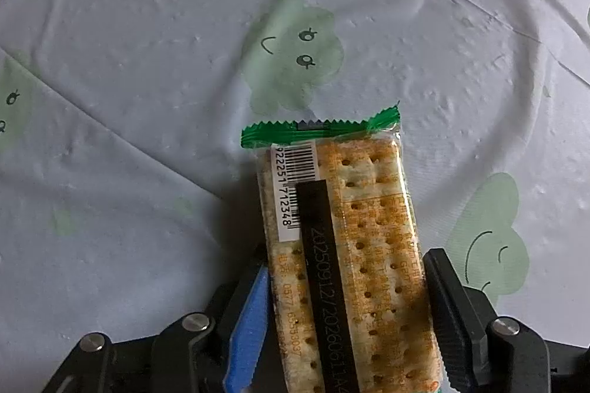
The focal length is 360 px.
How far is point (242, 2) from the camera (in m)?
0.157
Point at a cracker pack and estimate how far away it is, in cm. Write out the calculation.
Position in the image: (344, 254)
Opposite edges: (272, 284), (421, 257)
Size in pixels = sqrt((421 - 272)**2 + (284 - 257)**2) = 151 px
True size ~ 4.6 cm
Distance from the camera = focal length * true size / size in pixels = 360 * 4.6 / 151 = 11.0 cm
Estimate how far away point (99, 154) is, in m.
0.116
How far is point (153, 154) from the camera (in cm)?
12.2
